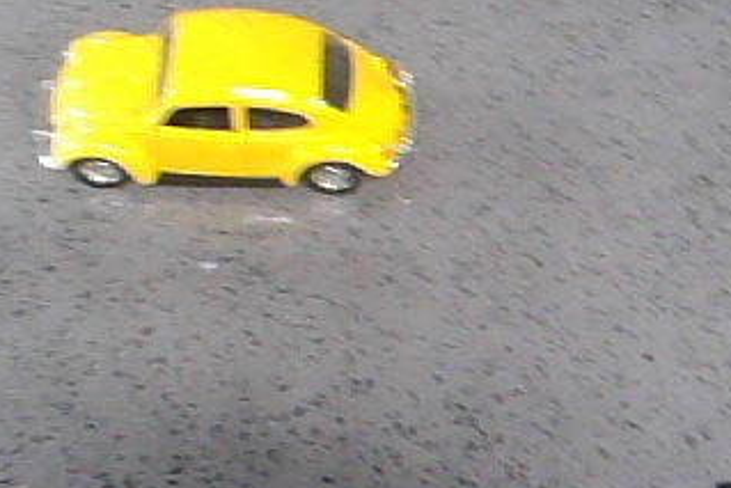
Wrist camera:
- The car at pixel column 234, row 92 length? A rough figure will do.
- Around 11 centimetres
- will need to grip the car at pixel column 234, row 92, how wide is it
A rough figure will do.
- Around 5 centimetres
